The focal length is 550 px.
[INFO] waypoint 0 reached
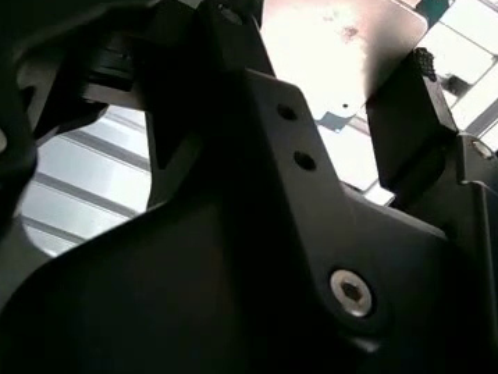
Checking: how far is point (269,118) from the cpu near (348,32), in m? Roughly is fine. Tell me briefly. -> Around 0.07m, point to point.
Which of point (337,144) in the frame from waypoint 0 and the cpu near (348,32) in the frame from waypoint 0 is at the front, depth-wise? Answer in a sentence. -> The cpu near (348,32) in the frame from waypoint 0 is nearer.
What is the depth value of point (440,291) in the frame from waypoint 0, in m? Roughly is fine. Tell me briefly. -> Around 0.09m.
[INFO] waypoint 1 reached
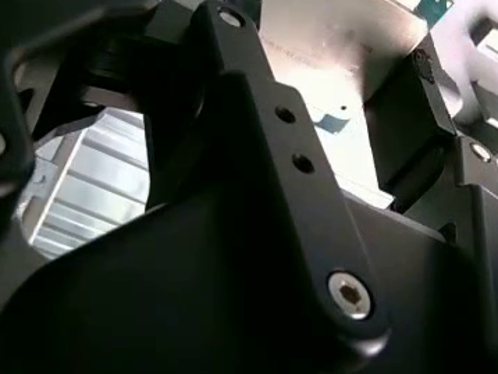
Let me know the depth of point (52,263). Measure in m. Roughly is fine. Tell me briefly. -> 0.07m from the camera.
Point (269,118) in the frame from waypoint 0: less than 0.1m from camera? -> yes
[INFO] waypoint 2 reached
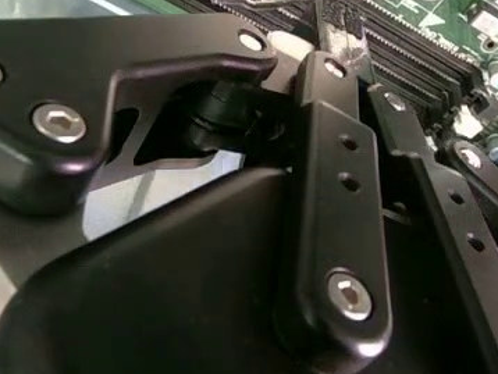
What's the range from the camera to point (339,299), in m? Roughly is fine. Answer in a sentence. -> The camera is 0.07m from point (339,299).
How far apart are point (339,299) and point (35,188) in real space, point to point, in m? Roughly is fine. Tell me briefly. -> Best guess: 0.04m.
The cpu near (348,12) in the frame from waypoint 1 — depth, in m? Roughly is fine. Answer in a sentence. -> That's 0.14m.
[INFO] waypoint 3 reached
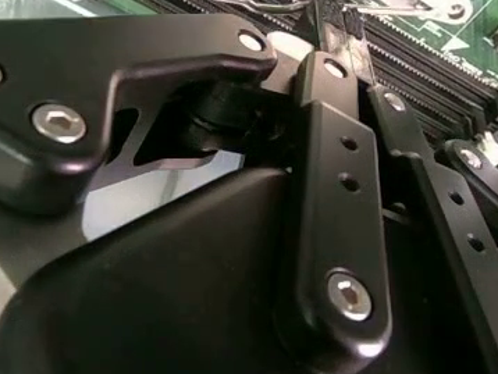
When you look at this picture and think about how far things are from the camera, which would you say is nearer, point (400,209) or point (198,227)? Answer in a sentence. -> Point (198,227) is the nearer one.
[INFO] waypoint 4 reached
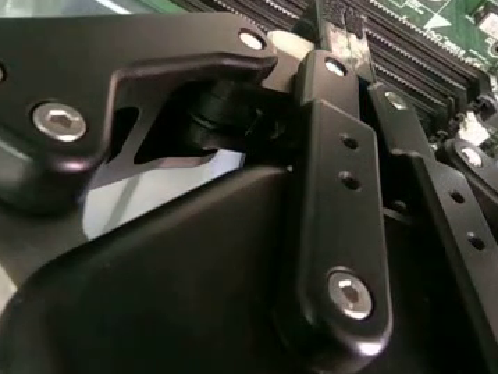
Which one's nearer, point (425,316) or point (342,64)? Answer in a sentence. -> Point (425,316) is in front.
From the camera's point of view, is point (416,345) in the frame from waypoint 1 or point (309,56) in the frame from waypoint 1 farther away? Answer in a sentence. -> Point (309,56) in the frame from waypoint 1 is the more distant one.
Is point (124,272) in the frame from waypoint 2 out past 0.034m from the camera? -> yes
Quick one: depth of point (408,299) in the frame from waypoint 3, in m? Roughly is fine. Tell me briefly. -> Close to 0.08m.
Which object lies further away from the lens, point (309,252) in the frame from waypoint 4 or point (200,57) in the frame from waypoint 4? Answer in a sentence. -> The more distant is point (200,57) in the frame from waypoint 4.
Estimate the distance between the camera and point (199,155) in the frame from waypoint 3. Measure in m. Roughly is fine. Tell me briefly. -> 0.11m.
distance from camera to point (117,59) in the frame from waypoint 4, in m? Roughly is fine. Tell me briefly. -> 0.09m from the camera.
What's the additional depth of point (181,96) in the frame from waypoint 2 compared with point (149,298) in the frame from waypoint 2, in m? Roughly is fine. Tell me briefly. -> Around 0.05m, I think.
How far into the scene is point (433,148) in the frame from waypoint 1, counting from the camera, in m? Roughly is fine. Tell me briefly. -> 0.13m, roughly.
